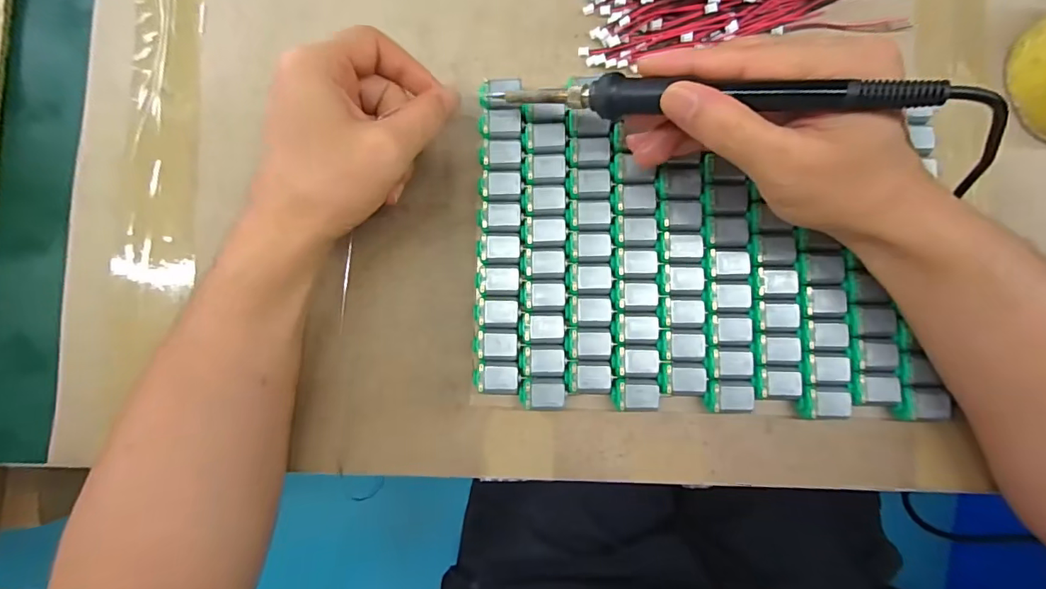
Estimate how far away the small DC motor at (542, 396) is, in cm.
28.6
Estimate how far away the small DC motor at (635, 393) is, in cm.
28.3
